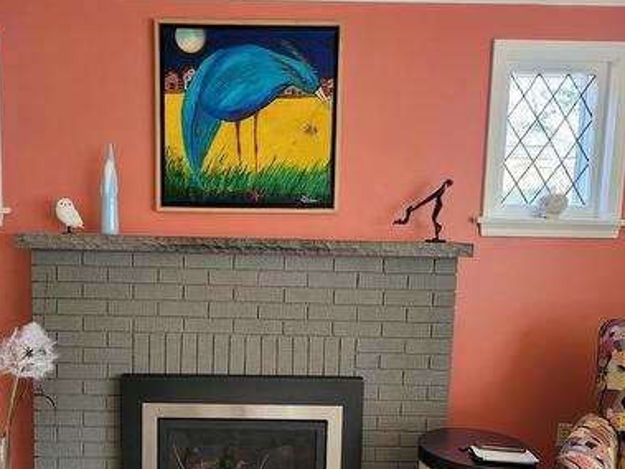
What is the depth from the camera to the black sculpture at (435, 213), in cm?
246.1
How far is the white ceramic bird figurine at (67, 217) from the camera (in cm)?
239.3
